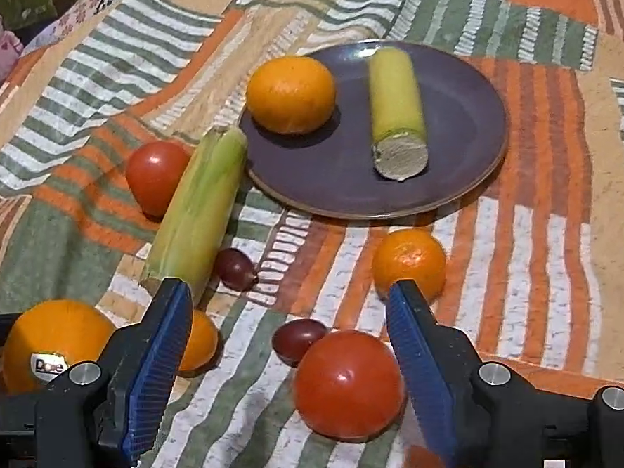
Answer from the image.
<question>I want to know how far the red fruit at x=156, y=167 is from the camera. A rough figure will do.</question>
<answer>The camera is 10 in from the red fruit at x=156, y=167.</answer>
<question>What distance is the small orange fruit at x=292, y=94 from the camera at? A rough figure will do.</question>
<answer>11 in or so.</answer>
